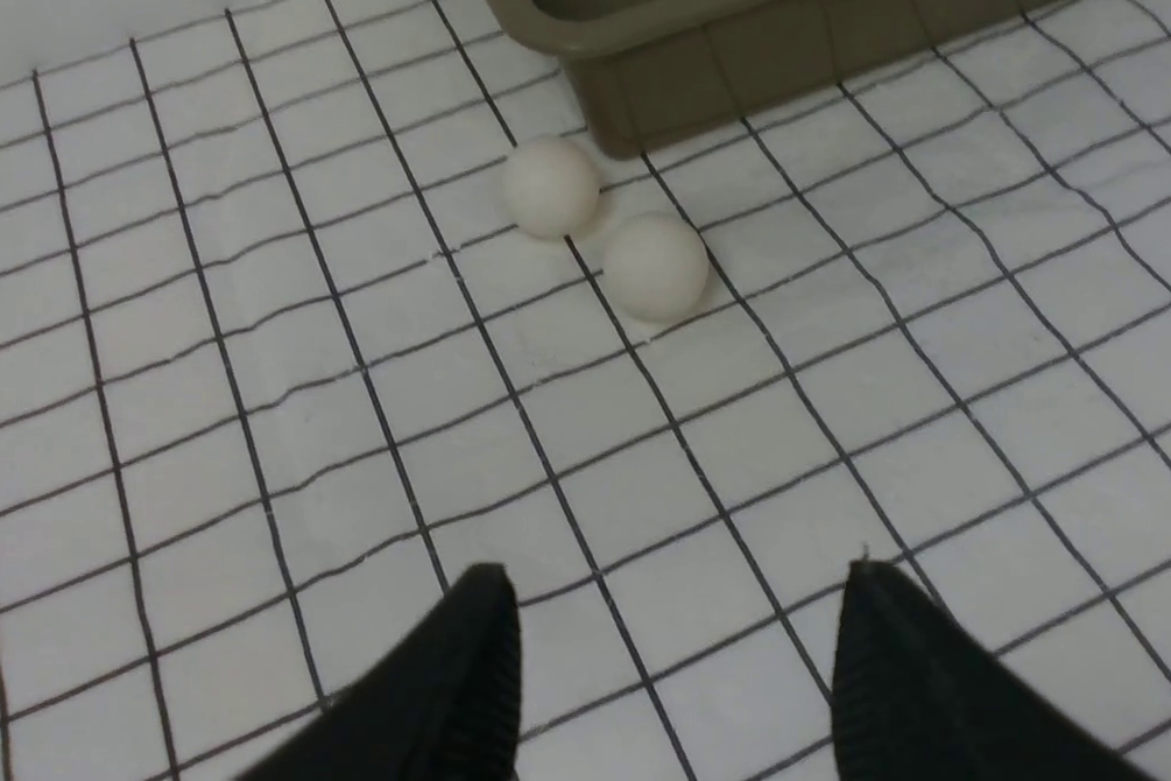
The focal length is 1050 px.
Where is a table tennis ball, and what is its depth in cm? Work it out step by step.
Pixel: (552, 184)
Edge pixels: (551, 136), (551, 238)
Size in the image = 238 - 136 = 102 px
True size: about 4.0 cm
Depth = focal length * true size / size in the image = 1050 * 4.0 / 102 = 41.2 cm
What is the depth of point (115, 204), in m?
0.464
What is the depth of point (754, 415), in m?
0.385
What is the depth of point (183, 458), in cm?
39.1
